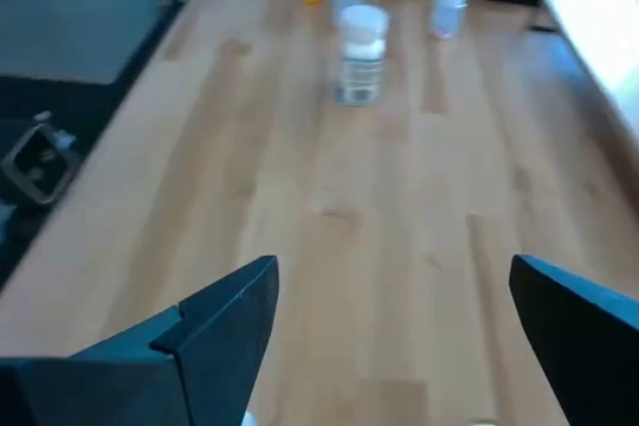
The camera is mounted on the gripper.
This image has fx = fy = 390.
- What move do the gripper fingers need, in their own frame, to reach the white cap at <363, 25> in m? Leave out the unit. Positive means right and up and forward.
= (-0.017, 0.091, 0.278)
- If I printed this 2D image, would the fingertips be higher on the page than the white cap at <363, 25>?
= no
